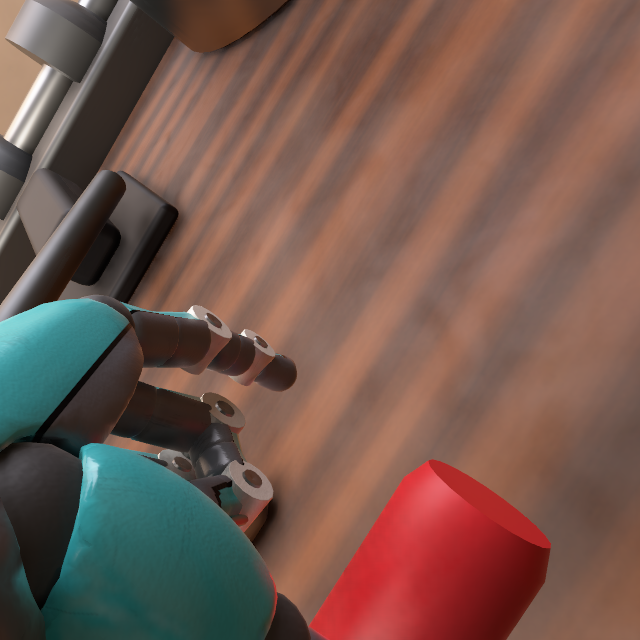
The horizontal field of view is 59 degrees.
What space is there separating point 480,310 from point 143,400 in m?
0.124

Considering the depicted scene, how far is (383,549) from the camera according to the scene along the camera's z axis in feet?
0.308

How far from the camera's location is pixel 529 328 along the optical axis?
17.3cm

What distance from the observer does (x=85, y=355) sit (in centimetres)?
7.1

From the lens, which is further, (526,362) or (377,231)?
(377,231)

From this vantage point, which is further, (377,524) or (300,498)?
(300,498)

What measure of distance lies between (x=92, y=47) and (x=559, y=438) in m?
0.586

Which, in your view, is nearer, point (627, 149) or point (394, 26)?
point (627, 149)

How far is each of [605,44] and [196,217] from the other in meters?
0.256

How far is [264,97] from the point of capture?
0.370 meters

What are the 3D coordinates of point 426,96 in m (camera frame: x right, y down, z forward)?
(0.047, -0.099, 0.251)

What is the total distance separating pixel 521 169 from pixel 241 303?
0.154 metres

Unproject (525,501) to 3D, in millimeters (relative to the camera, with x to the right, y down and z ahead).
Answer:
(56, 50, 154)

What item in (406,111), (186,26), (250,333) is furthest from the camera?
(186,26)

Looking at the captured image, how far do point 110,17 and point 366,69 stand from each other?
1.381 feet

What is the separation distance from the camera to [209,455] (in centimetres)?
10.3

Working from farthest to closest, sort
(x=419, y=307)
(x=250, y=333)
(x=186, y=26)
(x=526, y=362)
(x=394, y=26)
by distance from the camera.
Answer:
(x=186, y=26)
(x=394, y=26)
(x=419, y=307)
(x=526, y=362)
(x=250, y=333)

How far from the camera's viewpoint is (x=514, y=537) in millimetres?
87

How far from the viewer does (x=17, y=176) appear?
0.573 m

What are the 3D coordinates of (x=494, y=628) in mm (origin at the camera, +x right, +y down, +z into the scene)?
(27, 48, 88)

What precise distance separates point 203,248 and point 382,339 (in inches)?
6.82

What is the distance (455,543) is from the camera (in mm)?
87

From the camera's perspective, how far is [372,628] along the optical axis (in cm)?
9.0
